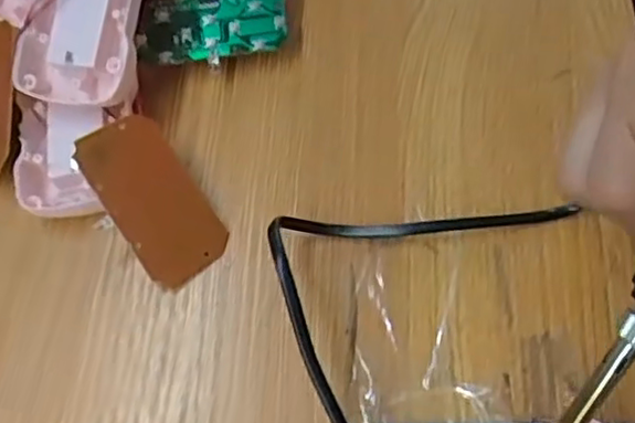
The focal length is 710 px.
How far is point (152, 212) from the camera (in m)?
0.307
